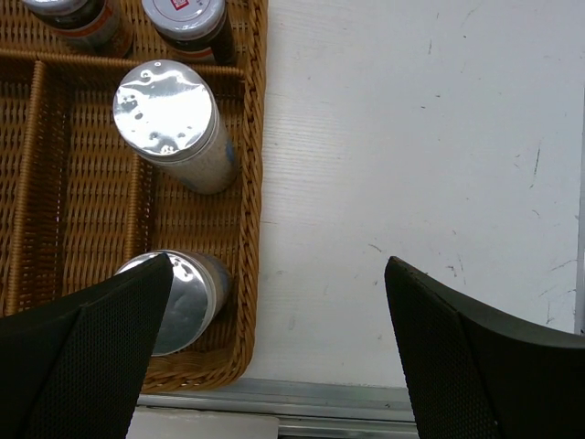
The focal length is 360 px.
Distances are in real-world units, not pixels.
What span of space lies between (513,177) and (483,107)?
0.084 meters

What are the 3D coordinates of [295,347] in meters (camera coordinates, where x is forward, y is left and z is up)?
(0.358, -0.003, -0.123)

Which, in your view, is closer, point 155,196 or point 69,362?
point 69,362

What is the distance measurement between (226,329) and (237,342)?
2.04 inches

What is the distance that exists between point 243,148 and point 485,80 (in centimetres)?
28.7

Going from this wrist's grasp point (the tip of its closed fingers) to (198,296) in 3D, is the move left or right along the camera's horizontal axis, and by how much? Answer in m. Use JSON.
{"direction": "left", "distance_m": 0.046}

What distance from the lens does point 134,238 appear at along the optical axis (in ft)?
0.966

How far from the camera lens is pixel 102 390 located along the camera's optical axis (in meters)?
0.097

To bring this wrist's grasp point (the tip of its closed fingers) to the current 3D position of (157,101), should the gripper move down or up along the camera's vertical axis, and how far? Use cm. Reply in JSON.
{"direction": "up", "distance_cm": 8.7}

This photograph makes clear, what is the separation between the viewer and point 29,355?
7.0 cm

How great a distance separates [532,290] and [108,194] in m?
0.451

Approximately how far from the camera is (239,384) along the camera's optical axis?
1.152ft

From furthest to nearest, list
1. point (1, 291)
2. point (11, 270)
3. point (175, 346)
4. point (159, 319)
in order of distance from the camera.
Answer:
point (1, 291)
point (11, 270)
point (175, 346)
point (159, 319)

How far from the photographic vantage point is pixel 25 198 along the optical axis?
286 mm

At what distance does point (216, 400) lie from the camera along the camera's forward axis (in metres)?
0.347

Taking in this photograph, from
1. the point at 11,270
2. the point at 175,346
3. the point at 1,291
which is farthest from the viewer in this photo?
the point at 1,291

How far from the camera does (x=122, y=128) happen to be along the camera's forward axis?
0.201 meters

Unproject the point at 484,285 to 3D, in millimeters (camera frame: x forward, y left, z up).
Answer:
(380, -205, -65)

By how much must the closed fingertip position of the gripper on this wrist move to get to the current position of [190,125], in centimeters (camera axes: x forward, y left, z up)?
(5.5, 5.2, 7.3)

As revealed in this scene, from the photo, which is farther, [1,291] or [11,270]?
[1,291]

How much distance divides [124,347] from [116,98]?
0.501 ft

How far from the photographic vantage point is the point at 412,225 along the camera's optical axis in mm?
376

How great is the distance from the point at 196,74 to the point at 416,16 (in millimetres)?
302

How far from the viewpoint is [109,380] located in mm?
100

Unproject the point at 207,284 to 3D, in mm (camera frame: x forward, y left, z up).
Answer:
(204, 49, -34)

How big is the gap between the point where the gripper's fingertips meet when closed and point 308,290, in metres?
0.220

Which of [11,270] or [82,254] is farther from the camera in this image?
[82,254]
